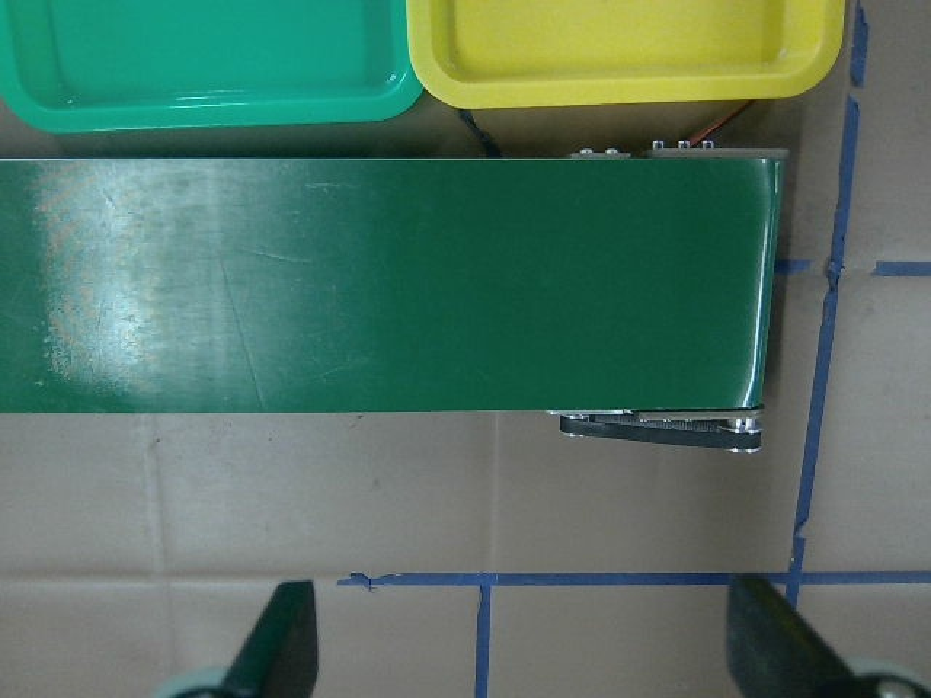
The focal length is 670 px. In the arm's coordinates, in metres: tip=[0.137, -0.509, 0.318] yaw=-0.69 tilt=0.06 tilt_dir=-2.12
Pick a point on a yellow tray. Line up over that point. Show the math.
Yellow tray: at (480, 51)
Where the gripper would land: (486, 382)
Gap right in the picture ≈ 0.002 m
Gap up in the picture ≈ 0.203 m
Picture right, in the arm's axes = (cos(yaw), sin(yaw)) = (cos(-0.69), sin(-0.69)) = (0.771, -0.637)
Picture up, in the arm's axes = (-sin(yaw), cos(yaw)) = (0.637, 0.771)
Move = gap right × picture right + gap up × picture up = 0.002 × (0.771, -0.637) + 0.203 × (0.637, 0.771) = (0.131, 0.155) m
Goal = tip + move = (0.137, -0.509) + (0.131, 0.155) = (0.268, -0.354) m
Distance to move = √(0.131² + 0.155²) = 0.203 m
Lined up before the move (within 0.02 m)? 0.203 ≥ 0.02, so no
